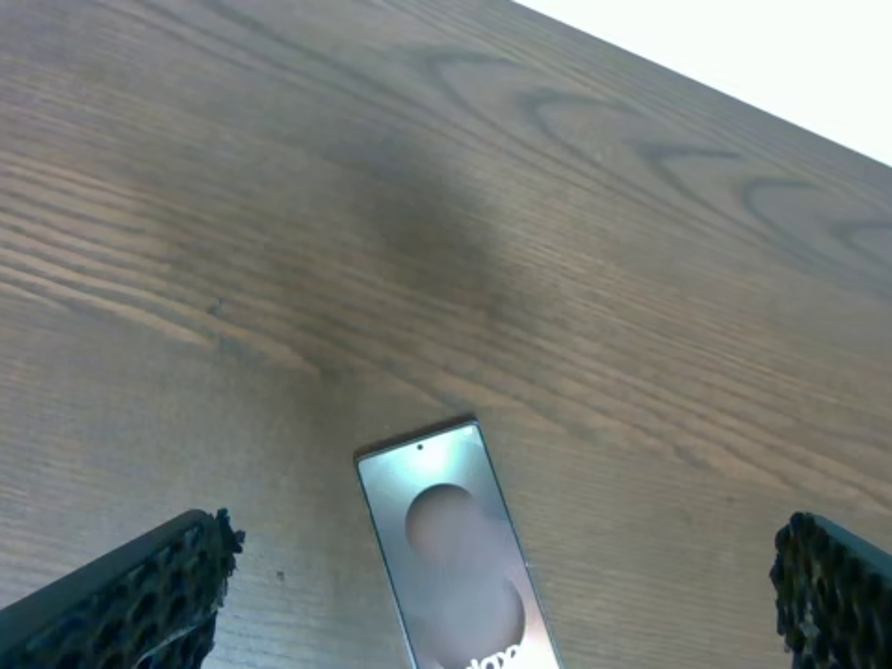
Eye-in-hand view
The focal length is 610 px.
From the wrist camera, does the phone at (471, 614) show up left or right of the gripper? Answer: left
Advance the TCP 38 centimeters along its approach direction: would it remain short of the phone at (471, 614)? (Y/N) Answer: N
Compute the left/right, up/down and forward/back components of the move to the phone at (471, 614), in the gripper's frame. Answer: 1.9 centimeters left; 21.5 centimeters down; 16.2 centimeters forward
